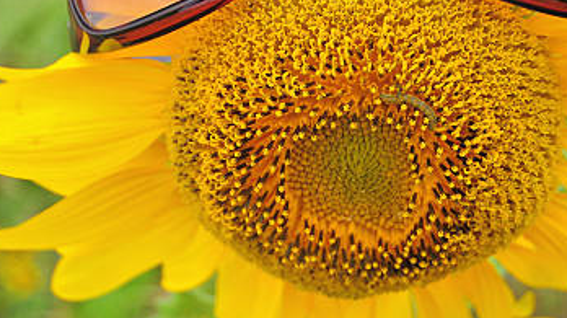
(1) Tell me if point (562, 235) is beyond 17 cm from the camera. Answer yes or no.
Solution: yes
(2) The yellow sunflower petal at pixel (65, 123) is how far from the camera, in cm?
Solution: 23.9 cm.
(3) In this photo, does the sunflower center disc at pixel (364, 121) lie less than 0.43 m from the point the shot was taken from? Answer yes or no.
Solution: yes
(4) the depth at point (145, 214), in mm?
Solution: Roughly 258 mm from the viewpoint.
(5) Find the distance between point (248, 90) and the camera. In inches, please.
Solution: Around 8.7 in.
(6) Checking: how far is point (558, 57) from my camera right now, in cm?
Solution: It's about 23.5 cm away.
